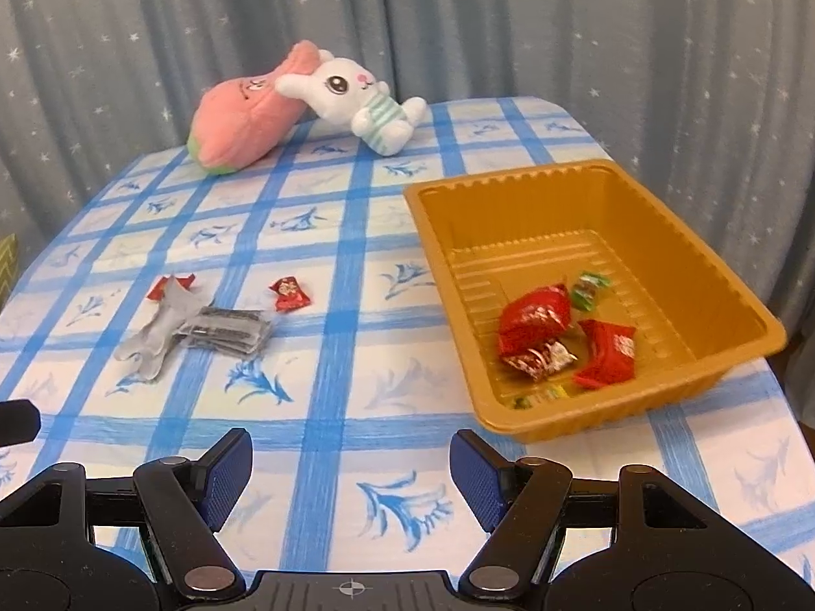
Question: With y measured downward from the top of the image, whose center has the higher y number, the white rabbit plush or the red snack packet @ (534, 320)?
Answer: The red snack packet.

Question: If this photo were printed on thin paper and viewed through the back against a light, would the white rabbit plush appear to the left or right of the red snack packet @ (534, 320)?
Answer: Right.

Question: If I want to set a napkin beside the red snack packet @ (534, 320) on the side facing the white rabbit plush, which side of the red snack packet @ (534, 320) is that in the image, left or right?
Answer: Left.

Question: Would a depth camera at this viewpoint give the white rabbit plush a greater depth reading than the red snack packet @ (534, 320)?
Answer: Yes.

